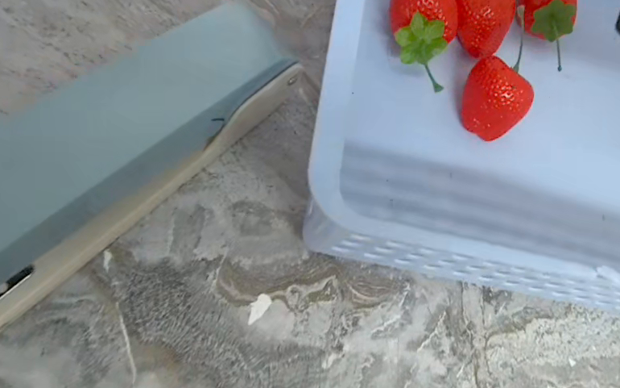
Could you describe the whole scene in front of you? A pale basket with slotted sides sits at the upper right, with red strawberries near its top edge in the view. To the left lies a long object with a smooth grey-blue top and a beige lower part. Both rest on a mottled grey and brown surface that looks like marble.
how far away is the grey-blue stapler at x=69, y=167 from the camera in this shot Estimated at 19.6 centimeters.
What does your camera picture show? It shows a pale plastic basket with red strawberries in it, next to a long grey-blue and beige object on a stone-patterned surface.
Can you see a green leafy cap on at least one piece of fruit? Yes, at least one piece of fruit has a green leafy cap.
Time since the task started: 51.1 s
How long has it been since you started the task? It has been 51.1 s since the task started.
Distance of the spot at x=127, y=99 from the lens? Roughly 20.8 centimeters.
